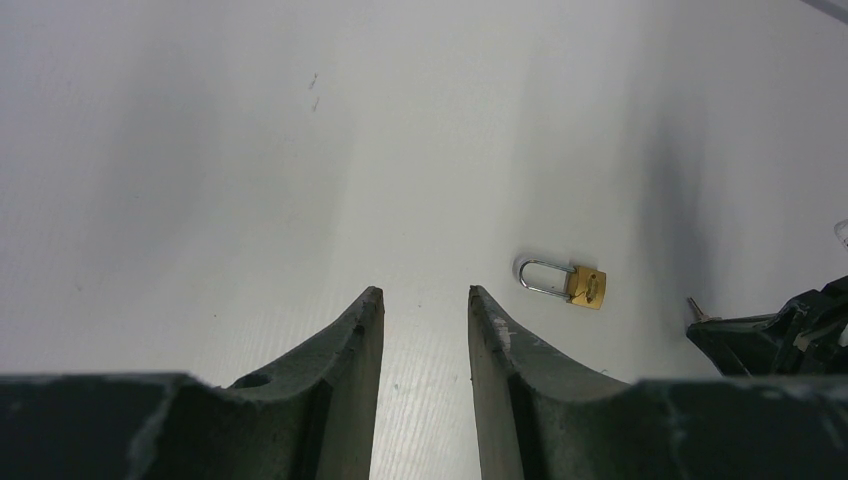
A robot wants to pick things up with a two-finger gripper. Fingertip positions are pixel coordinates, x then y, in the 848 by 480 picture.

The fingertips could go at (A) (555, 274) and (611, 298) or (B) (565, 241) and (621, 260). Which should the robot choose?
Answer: A

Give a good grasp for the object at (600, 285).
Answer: [[556, 281], [609, 293]]

